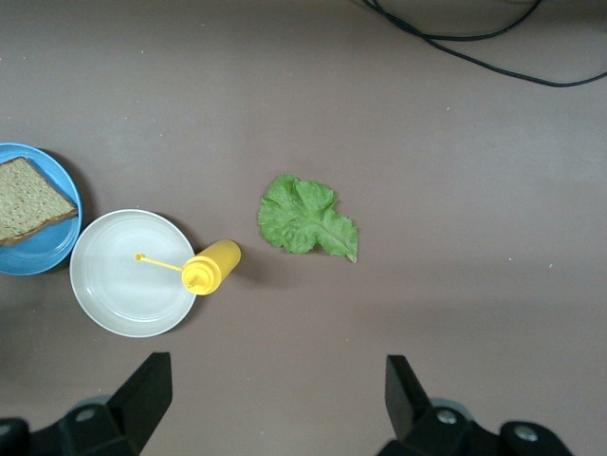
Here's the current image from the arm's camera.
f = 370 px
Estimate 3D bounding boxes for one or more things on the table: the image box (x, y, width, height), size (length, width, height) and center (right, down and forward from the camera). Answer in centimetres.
- yellow squeeze bottle: [181, 239, 60, 56], [4.6, 4.4, 15.5], [-11.5, 4.5, 49.6] cm
- green lettuce leaf: [258, 175, 101, 87], [15.4, 10.7, 2.5], [1.1, -1.5, 55.2] cm

